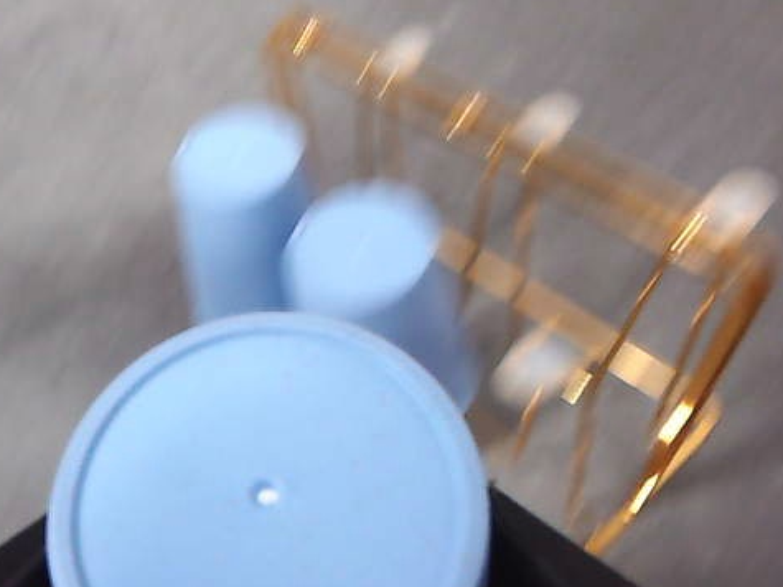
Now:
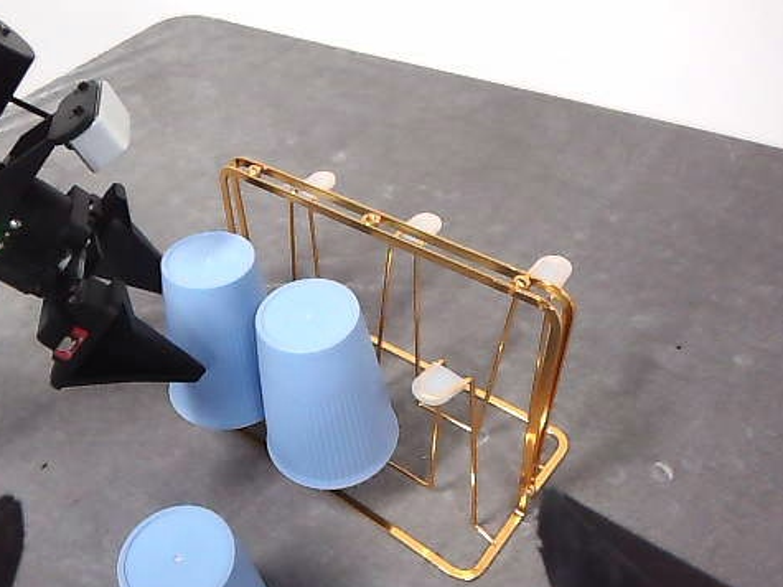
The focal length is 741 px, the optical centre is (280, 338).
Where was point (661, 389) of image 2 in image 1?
out of view
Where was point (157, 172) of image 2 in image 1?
[227, 24]
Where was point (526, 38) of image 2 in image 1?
out of view
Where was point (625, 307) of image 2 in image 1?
out of view
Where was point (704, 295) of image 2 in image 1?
out of view
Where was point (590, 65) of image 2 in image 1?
out of view
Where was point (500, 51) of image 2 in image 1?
out of view
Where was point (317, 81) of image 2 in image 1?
out of view
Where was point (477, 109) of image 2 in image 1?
out of view
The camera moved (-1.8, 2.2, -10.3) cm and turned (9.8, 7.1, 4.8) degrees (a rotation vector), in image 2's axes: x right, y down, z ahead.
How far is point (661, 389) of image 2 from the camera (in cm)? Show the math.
Match in image 1: out of view, so can't triangulate
Depth by eye ≈ 50.6 cm
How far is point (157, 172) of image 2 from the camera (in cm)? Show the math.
Match in image 1: (227, 24)
Lens distortion: small
With the camera's turn undone = (227, 24) rotated by (-9.8, -7.1, -4.8) degrees = (119, 169)
Shift in x = 119 - 157 = -38 px
Pixels from centre = 119 - 280 = -161 px
Depth = (focal length · move right - pixels from centre · move ahead) / shift = (741 · (-1.8) - (-161) · (-10.3)) / (-38) = (-1333.8 - 1658.3) / (-38) = -2992.1 / (-38) = 78.7 cm
